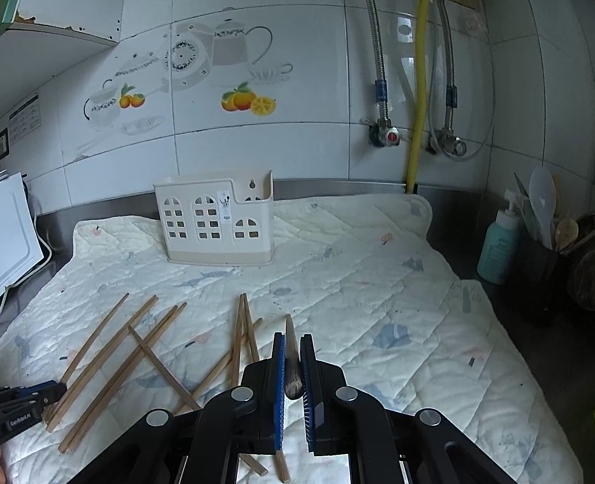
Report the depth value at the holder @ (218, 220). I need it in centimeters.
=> About 40.4 centimeters.
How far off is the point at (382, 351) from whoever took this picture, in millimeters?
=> About 255 millimeters.
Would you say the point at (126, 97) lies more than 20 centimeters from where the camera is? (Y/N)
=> Y.
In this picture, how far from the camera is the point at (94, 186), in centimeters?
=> About 49.2 centimeters.
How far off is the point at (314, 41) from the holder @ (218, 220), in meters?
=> About 0.367 meters.
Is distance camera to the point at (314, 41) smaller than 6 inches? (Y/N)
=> N.
